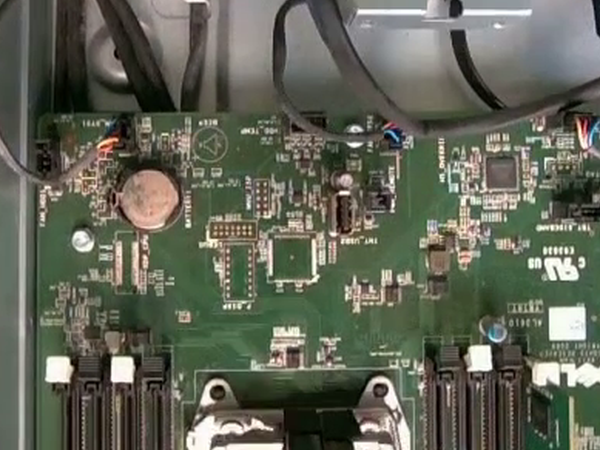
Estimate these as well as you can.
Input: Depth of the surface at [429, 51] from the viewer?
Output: Approx. 9 inches
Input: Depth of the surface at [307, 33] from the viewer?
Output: Approx. 9 inches
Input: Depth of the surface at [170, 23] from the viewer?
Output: Approx. 9 inches
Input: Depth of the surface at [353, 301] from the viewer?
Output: Approx. 8 inches
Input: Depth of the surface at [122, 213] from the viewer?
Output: Approx. 8 inches
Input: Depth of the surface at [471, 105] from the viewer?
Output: Approx. 9 inches
